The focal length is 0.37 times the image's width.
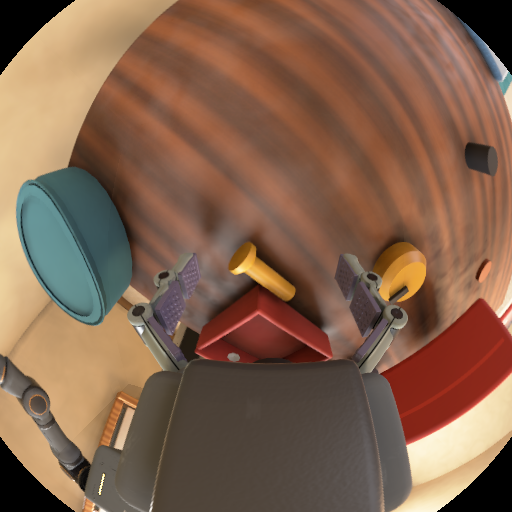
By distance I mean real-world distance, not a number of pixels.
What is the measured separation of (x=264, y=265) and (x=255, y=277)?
1.2cm

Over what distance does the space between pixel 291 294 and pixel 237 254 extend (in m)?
0.06

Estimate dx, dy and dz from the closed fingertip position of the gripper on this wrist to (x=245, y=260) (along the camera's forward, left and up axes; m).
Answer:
(-0.003, 0.017, 0.004)

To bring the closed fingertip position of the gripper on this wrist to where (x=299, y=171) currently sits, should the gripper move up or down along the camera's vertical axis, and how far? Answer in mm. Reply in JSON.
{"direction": "up", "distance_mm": 69}

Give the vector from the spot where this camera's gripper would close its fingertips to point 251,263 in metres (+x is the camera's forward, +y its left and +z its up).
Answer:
(0.002, 0.012, 0.001)

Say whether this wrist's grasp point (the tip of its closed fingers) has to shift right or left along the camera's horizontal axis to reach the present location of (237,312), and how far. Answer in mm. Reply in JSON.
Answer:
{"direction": "left", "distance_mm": 26}

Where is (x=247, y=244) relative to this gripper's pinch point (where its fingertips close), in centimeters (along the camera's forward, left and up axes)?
(1.1, 1.6, 1.6)

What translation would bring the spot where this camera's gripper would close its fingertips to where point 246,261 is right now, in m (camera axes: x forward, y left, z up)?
(-0.002, 0.016, 0.003)

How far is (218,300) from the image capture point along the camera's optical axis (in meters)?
0.20

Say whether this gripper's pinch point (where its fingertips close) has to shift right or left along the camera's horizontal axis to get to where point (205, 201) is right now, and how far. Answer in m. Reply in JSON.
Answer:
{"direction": "left", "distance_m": 0.049}

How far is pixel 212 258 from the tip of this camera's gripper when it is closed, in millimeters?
57

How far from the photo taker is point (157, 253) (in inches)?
6.65

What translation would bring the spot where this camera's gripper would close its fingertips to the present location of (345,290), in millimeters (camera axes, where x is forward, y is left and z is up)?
(-20, -53, -17)

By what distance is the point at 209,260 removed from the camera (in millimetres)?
170

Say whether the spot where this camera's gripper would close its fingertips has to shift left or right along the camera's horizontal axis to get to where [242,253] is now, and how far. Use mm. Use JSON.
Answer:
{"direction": "left", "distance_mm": 20}

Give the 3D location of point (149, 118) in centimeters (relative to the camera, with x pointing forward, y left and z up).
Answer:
(10.6, 8.5, 11.0)

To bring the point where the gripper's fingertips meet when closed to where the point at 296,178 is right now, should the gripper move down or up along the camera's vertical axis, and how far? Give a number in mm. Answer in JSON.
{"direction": "up", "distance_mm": 65}

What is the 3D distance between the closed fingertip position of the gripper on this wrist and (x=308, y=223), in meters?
0.05

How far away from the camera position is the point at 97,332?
1.07 m
